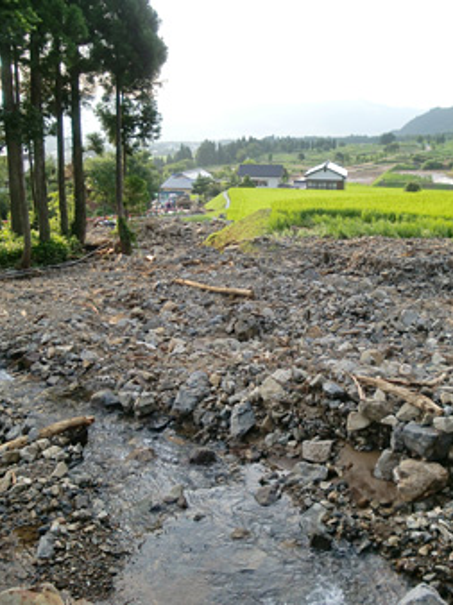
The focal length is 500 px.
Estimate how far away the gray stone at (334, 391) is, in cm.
630.1
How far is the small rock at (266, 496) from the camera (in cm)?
524.2
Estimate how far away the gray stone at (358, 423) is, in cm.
583.6
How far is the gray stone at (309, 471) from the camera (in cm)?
549.6
